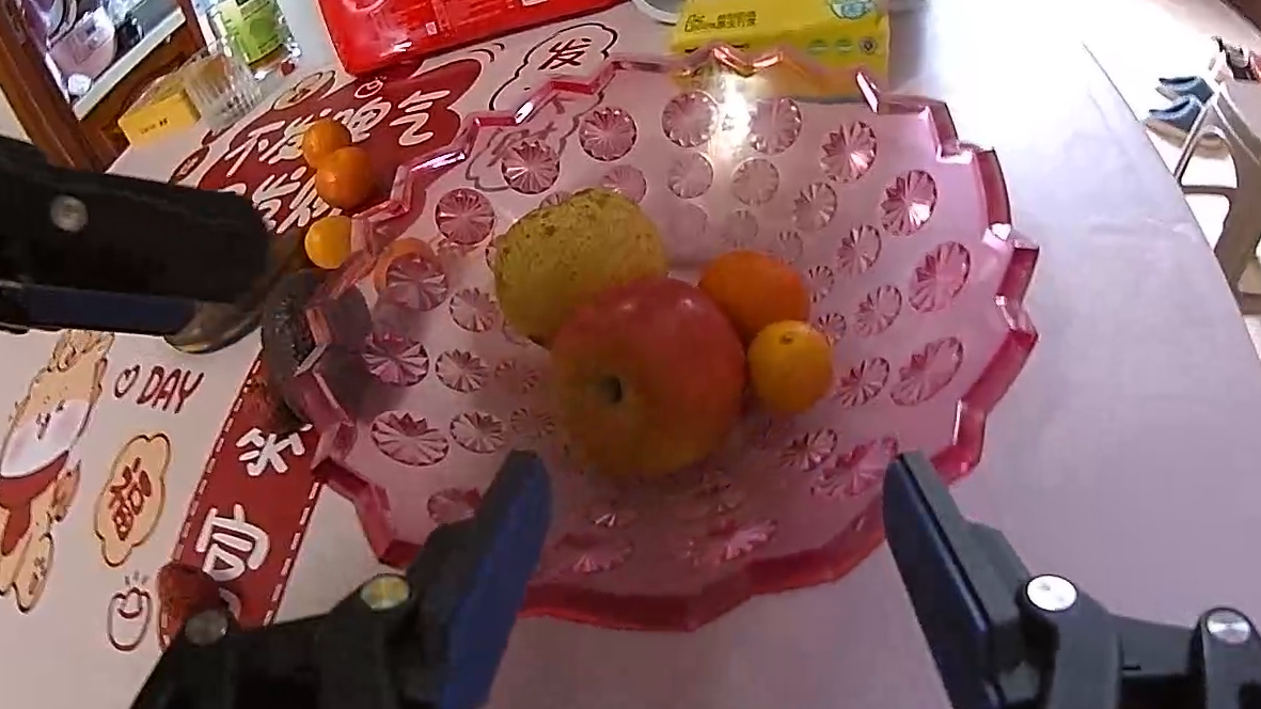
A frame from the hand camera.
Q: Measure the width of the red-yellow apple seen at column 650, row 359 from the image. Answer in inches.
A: 2.7 in
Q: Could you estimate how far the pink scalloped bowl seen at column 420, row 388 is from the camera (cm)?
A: 23.9 cm
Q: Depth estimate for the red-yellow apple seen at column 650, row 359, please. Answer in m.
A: 0.207 m
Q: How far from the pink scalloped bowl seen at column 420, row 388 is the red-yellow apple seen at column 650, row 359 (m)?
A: 0.103 m
